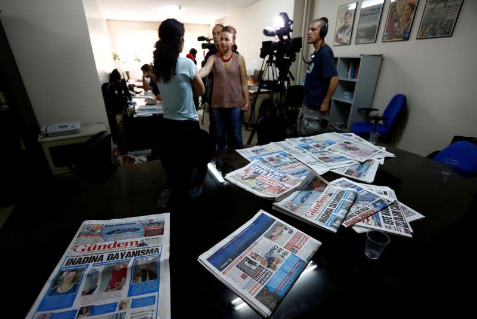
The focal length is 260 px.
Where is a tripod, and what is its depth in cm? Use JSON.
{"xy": [273, 89], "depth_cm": 291.6}
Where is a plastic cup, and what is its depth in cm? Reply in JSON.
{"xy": [375, 244], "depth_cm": 88.1}
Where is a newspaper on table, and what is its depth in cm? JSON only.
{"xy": [318, 203], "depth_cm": 107.9}
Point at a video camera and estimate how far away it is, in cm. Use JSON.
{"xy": [281, 46], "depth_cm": 252.5}
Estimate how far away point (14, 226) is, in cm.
97.5
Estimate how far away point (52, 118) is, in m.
2.394
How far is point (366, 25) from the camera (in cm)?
301.4
